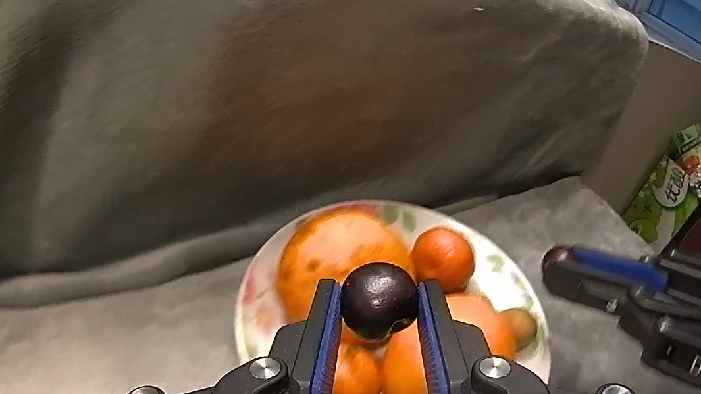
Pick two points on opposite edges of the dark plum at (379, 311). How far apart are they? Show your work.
Physical size ≈ 2.4 cm
Edge pixels: (379, 262), (379, 343)
Size in the image = 343 - 262 = 81 px
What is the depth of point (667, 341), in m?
0.112
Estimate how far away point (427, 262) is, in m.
0.234
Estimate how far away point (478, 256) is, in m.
0.265
